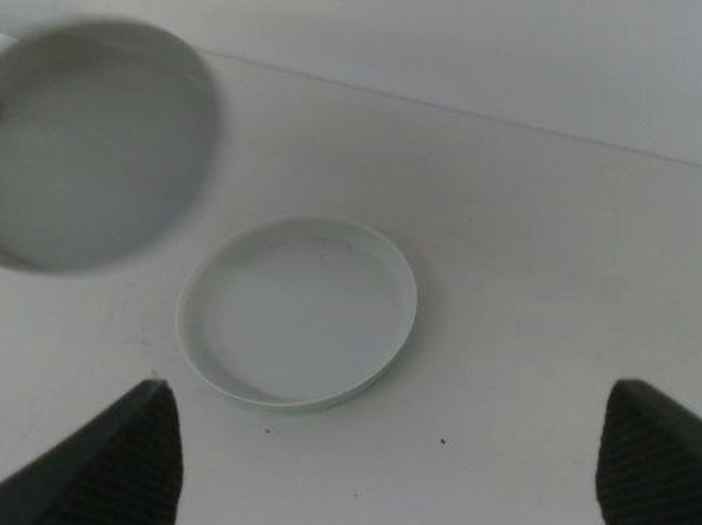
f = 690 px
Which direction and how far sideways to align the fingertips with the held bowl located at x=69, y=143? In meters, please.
It comes to 0.183 m to the left.
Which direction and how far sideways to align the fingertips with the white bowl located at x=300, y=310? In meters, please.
It comes to 0.051 m to the left.
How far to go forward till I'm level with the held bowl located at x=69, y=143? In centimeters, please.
Around 32.6 cm forward.
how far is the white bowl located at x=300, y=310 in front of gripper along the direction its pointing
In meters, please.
Close to 0.401 m.
